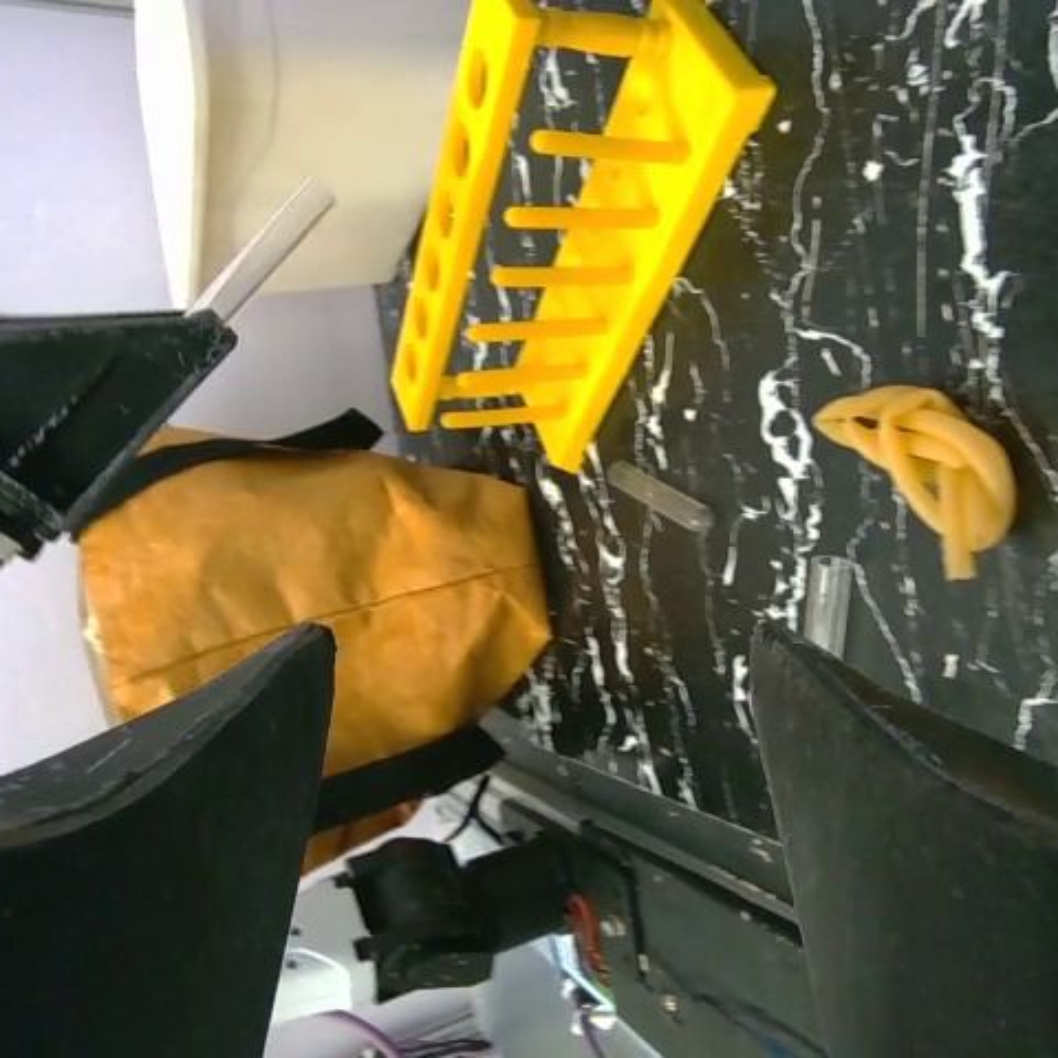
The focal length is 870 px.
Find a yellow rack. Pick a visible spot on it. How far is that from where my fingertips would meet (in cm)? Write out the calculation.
Where the fingertips would meet: at (545, 651), depth: about 14.9 cm
Yellow rack: at (691, 100), depth: about 34.0 cm
Ahead = object depth - fingertip depth = 34.0 - 14.9 = 19.1 cm
Right of the fingertips: about 5.6 cm
Down from the fingertips: about -19.3 cm
Total distance = sqrt(ahead^2 + right^2 + down^2) = sqrt(19.1^2 + 5.6^2 + (-19.3)^2) = 27.7 cm
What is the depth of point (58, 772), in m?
0.085
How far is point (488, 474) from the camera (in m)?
0.625
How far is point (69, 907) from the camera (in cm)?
6.7
